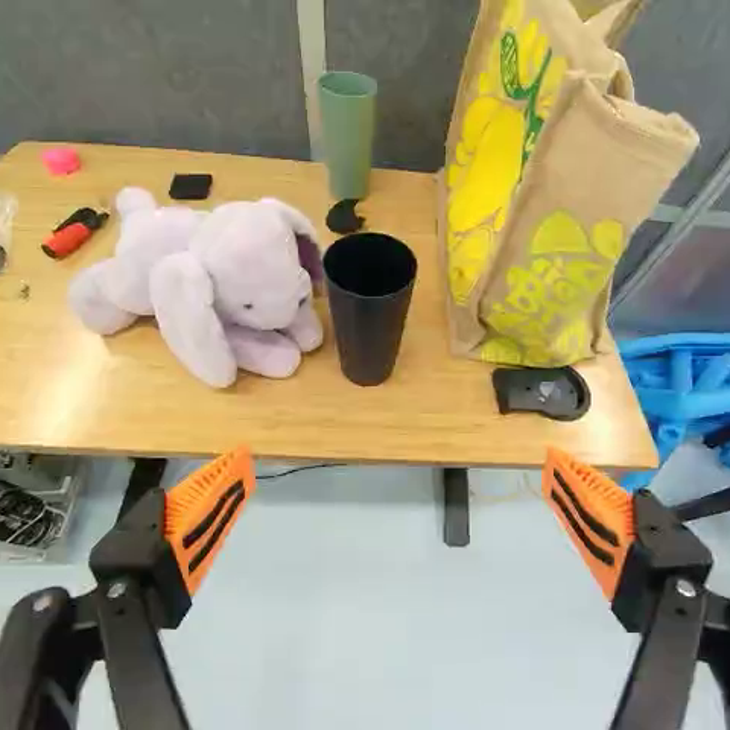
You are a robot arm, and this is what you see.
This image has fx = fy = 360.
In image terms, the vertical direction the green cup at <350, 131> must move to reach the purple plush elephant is down.
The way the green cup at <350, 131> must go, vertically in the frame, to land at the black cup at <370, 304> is down.
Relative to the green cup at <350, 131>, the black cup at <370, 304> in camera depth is closer.
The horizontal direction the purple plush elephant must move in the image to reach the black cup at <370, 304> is right.
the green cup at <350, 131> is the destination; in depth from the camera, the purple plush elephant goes farther
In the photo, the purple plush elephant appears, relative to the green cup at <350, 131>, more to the left.
